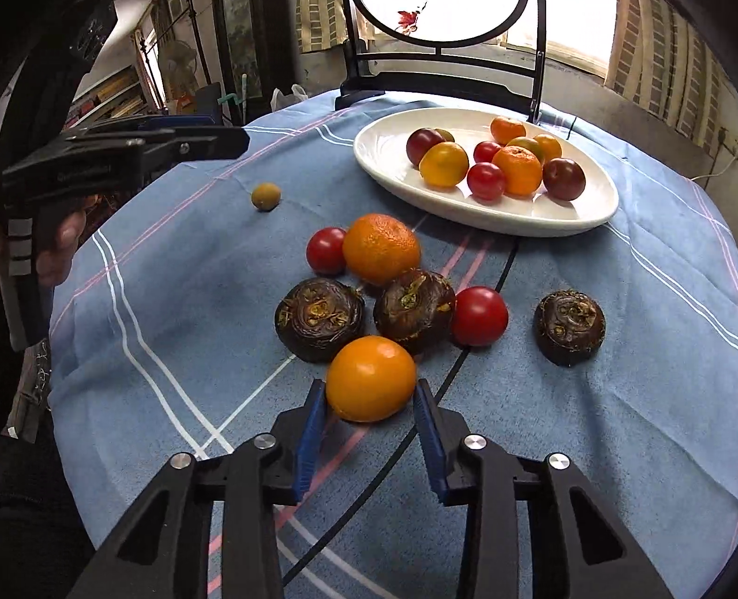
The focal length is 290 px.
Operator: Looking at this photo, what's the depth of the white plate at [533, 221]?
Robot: 147 mm or so.
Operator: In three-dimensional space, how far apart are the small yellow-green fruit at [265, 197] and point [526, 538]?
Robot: Roughly 288 mm in a straight line.
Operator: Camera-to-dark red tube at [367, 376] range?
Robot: I'd need a view that shows the dark red tube, and this one doesn't.
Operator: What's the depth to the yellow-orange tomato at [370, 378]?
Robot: The yellow-orange tomato at [370, 378] sits about 105 mm away.
